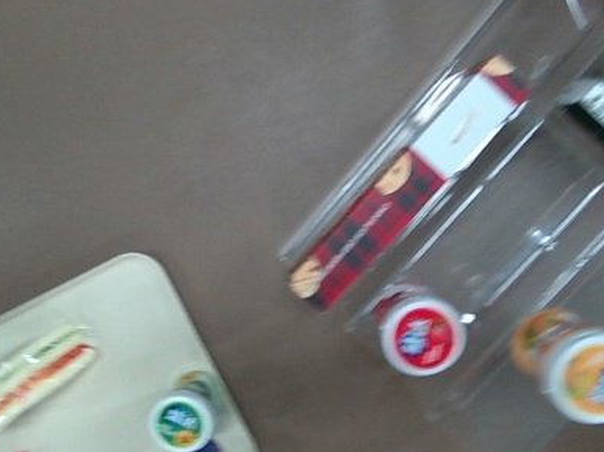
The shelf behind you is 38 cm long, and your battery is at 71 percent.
- What's the z-distance of the surface at (334, 443) from the camera, in inches?
- 23.9 inches
- The surface at (429, 418) and the tray located at (93, 340): distance, in inches?
- 13.8 inches
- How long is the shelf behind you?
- The shelf behind you is 38 cm long.
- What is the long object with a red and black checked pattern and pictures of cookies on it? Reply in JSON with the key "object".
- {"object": "cookie box"}
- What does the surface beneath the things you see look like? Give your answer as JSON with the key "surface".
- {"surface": "plain brownish-grey surface"}
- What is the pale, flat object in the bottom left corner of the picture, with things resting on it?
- It is a cream-coloured tray with rounded corners.
